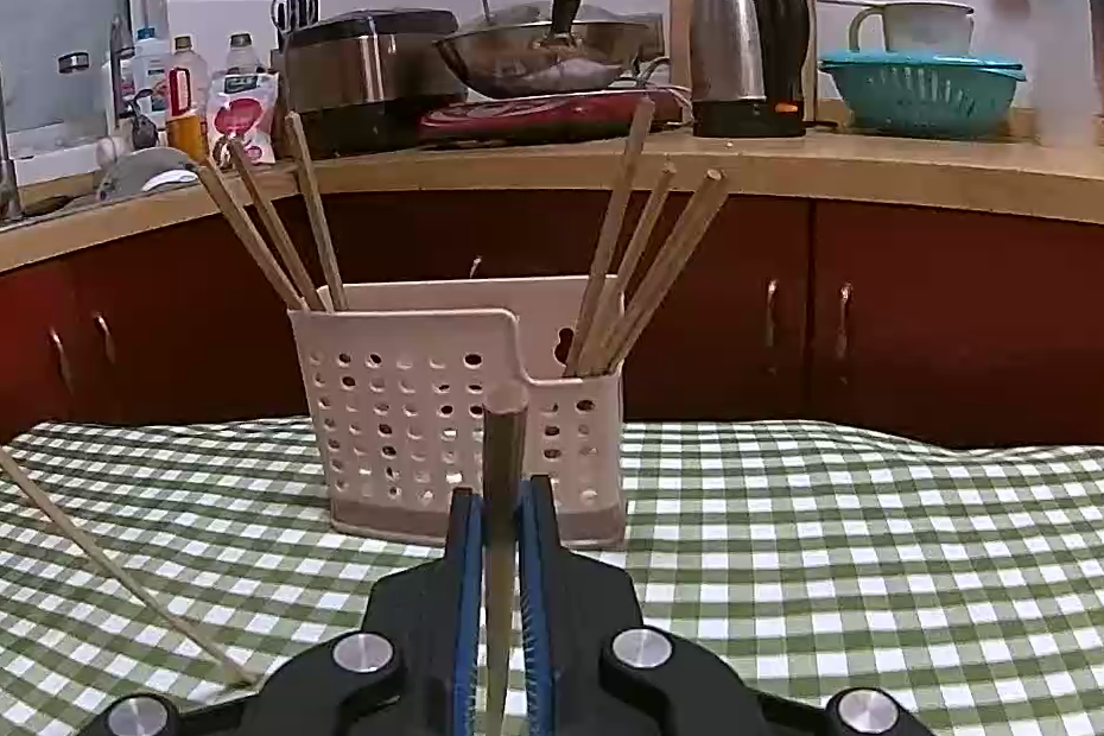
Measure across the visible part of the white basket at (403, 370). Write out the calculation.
Physical span ≈ 17.8 cm
Edge pixels: (313, 420), (619, 409)
Span in pixels = sqrt((619 - 313)^2 + (420 - 409)^2) = 306 px
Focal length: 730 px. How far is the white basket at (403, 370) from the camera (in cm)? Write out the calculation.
Distance from the camera = focal length * physical span / span in pixels = 730 * 17.8 / 306 = 42.5 cm
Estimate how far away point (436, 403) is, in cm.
39.3
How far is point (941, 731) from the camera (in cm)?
22.8
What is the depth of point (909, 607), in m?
0.308
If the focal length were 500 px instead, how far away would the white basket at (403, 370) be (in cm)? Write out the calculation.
Distance from the camera = focal length * physical span / span in pixels = 500 * 17.8 / 306 = 29.1 cm
